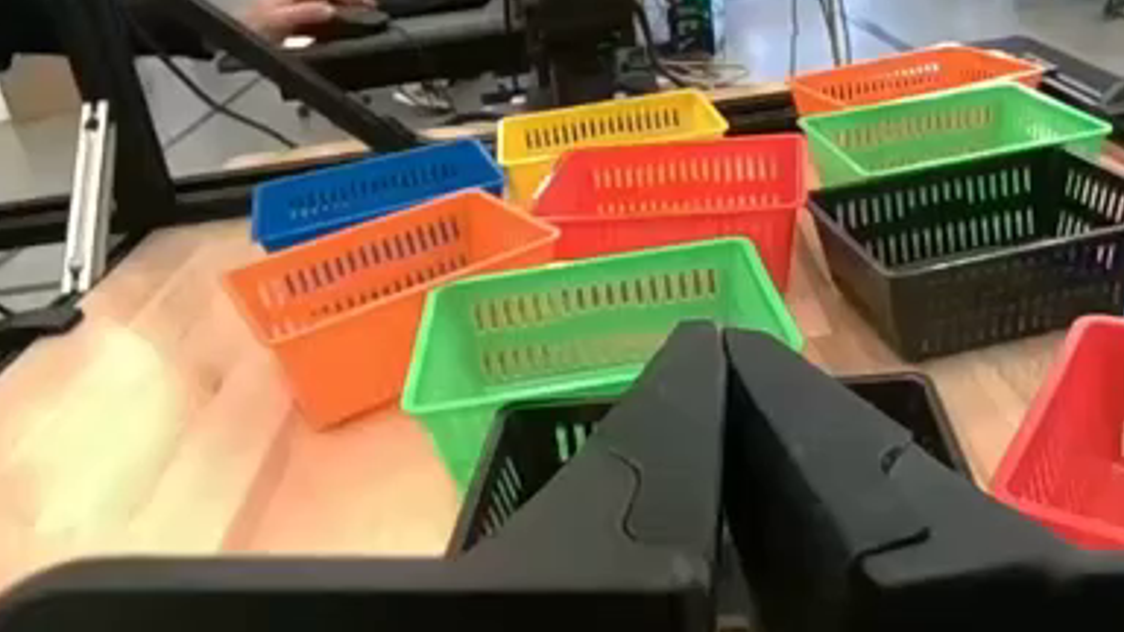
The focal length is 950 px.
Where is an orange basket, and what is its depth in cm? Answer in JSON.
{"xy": [308, 291], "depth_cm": 52.3}
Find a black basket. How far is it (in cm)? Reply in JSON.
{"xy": [1037, 264], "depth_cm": 43.8}
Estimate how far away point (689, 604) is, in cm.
3.5
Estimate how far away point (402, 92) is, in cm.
107.4
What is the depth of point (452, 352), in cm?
43.4
